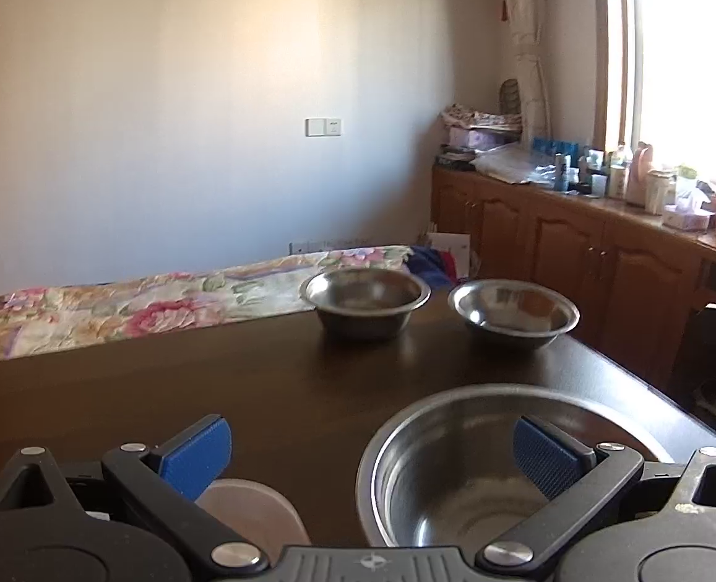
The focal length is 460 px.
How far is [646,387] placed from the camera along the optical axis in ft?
1.23

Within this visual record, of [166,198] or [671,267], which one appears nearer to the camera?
[671,267]

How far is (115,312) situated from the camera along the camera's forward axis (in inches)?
45.23

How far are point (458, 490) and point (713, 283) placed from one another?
1.19 m

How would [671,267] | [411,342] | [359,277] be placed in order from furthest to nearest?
1. [671,267]
2. [359,277]
3. [411,342]

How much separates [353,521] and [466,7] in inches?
100.04

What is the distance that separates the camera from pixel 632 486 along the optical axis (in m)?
0.08

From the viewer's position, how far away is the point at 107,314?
113.7 cm

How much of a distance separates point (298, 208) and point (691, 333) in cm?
174.6

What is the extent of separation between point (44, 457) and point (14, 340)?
114.3cm

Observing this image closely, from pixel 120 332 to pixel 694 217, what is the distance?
1666 millimetres

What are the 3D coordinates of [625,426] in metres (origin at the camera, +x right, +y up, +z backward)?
(0.160, -0.080, -0.235)

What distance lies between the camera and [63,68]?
5.112ft

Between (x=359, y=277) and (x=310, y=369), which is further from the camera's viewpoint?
(x=359, y=277)

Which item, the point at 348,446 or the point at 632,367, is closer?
the point at 348,446

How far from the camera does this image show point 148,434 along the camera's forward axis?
0.31 metres

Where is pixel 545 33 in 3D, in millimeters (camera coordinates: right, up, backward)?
(886, 1258, -1850)

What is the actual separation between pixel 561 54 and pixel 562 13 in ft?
0.70

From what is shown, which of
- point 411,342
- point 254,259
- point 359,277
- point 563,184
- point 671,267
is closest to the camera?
point 411,342

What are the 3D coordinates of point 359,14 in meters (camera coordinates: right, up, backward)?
(-0.006, 1.336, -1.946)

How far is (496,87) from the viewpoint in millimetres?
2309

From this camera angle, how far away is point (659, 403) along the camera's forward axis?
347 mm

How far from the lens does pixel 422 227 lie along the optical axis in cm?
245.6
